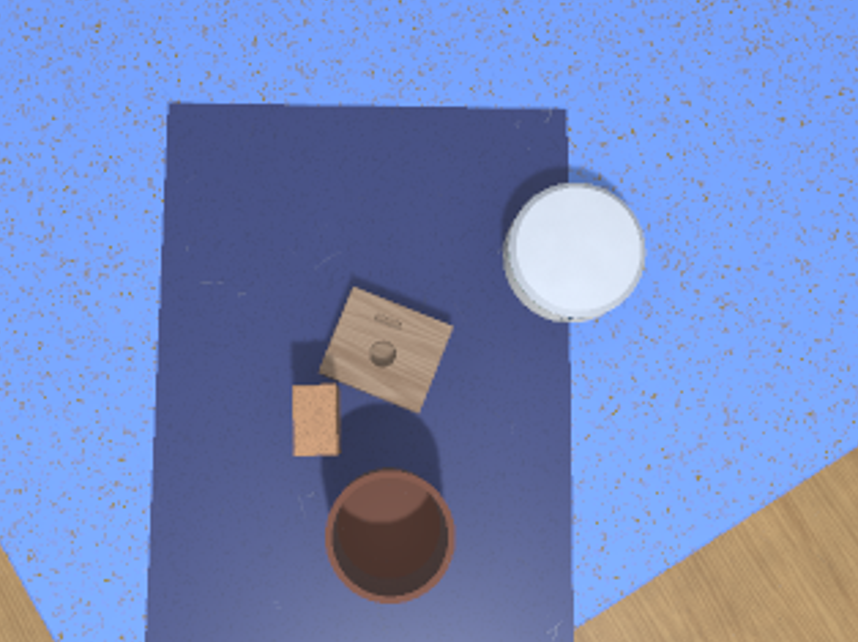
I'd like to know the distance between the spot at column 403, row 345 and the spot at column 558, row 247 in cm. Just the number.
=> 11.3
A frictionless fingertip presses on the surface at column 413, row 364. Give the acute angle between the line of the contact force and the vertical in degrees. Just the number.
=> 0
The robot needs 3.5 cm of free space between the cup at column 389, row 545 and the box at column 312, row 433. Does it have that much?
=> no
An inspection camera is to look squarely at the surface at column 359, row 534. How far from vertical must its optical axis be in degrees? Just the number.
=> 1
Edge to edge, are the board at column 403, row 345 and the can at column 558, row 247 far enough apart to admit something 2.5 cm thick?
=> yes
